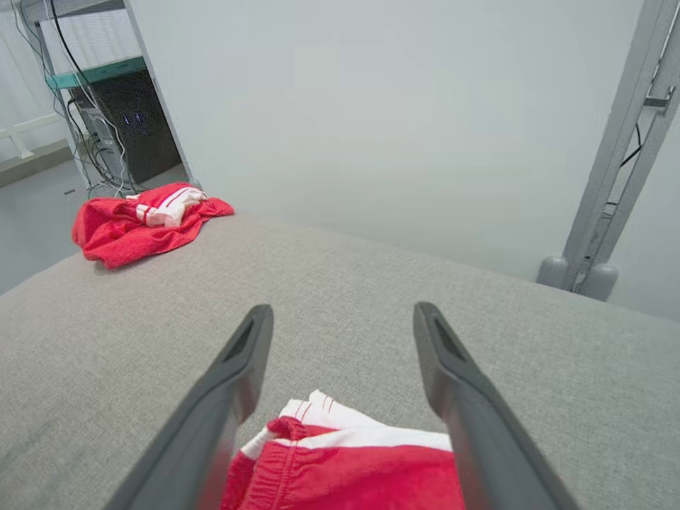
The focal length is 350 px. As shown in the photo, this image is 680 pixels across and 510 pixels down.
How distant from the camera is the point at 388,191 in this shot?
2.293ft

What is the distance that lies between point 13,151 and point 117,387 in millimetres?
2665

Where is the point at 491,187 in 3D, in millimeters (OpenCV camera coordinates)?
(250, -112, 582)

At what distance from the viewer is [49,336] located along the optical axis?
1.135ft

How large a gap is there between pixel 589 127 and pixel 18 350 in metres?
0.721

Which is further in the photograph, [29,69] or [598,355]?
[29,69]

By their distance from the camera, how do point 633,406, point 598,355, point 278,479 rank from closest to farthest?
point 278,479 → point 633,406 → point 598,355

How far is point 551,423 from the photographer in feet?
0.749

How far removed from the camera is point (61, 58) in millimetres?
1409

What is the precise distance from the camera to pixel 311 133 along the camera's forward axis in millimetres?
724

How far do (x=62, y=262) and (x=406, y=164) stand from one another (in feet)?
1.857

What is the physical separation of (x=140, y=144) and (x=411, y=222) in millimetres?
1544

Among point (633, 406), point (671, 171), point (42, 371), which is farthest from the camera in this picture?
point (671, 171)

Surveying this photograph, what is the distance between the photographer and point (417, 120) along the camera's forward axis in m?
0.589

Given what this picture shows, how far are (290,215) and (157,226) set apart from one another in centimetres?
43.3

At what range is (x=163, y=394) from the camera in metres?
0.272

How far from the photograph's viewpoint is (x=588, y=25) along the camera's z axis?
1.346 feet

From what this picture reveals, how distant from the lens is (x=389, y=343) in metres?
0.293

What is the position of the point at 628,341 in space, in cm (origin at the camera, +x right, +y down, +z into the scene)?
(24.1, 7.2, 28.9)

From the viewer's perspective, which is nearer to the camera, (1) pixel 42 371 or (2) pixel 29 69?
(1) pixel 42 371

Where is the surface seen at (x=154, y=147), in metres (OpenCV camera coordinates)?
(-0.940, -0.541, 1.746)

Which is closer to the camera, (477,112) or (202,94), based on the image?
(477,112)

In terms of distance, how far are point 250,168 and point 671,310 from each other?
0.882m
